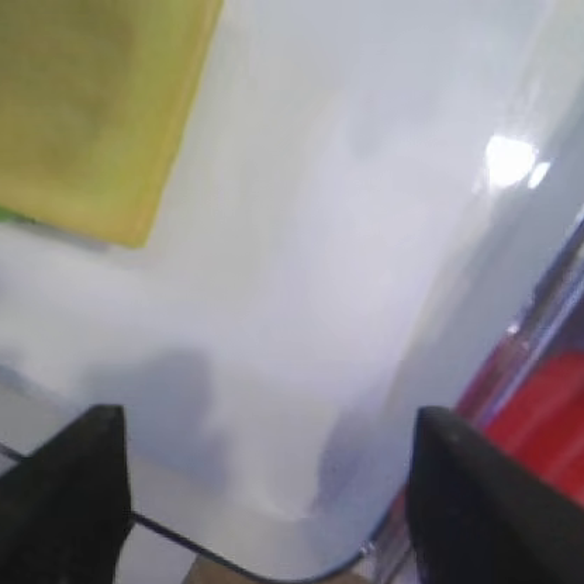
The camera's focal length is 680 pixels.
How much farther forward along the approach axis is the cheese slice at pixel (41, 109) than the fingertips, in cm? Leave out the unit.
7.6
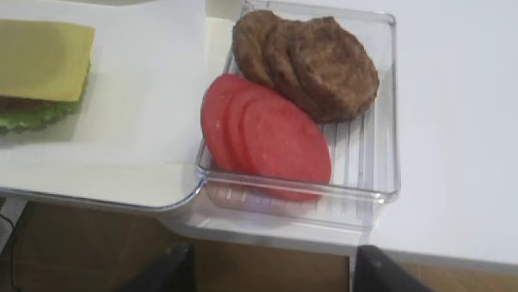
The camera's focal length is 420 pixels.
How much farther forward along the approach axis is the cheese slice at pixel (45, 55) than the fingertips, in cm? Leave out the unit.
24.4
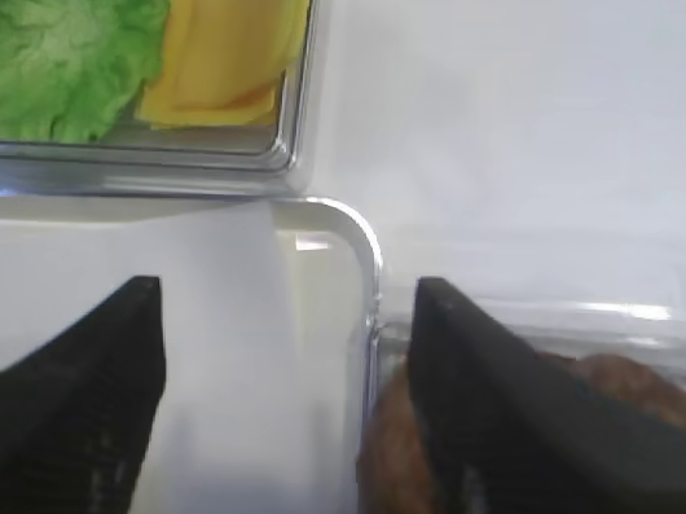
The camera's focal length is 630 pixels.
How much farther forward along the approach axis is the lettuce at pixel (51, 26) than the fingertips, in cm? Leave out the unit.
22.9
